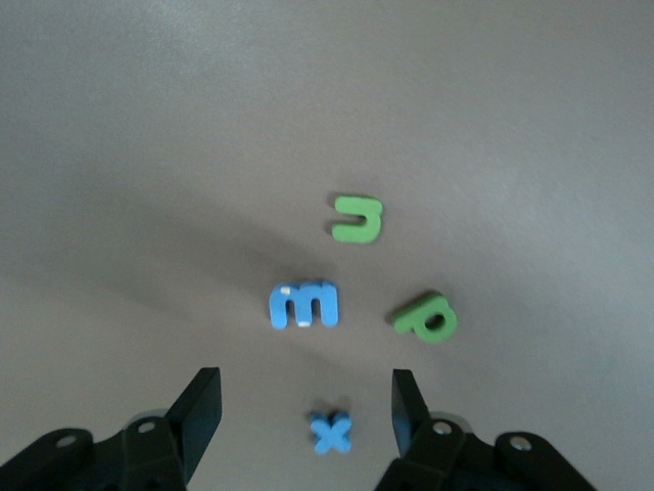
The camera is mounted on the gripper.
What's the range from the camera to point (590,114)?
Estimated at 0.20 m.
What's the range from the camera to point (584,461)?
Estimated at 0.26 m.
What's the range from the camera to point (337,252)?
Estimated at 0.21 m.
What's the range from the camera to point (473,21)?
Estimated at 0.19 m.
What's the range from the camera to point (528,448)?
Estimated at 0.10 m.
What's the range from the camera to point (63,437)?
Estimated at 0.10 m.
